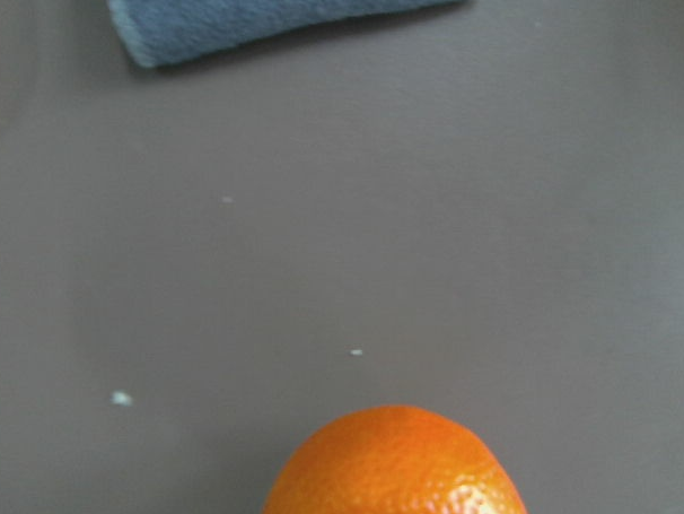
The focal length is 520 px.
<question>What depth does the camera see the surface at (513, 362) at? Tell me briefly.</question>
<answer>The surface at (513, 362) sits about 17.8 cm away.</answer>
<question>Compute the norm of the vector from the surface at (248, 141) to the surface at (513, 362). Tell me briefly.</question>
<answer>Somewhere around 12.0 cm.</answer>
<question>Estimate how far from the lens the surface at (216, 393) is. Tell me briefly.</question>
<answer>It's 18.3 cm away.</answer>
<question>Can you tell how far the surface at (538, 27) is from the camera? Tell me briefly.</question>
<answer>Around 18.2 cm.</answer>
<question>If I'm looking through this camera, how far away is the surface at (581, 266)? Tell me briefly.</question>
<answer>Close to 17.8 cm.</answer>
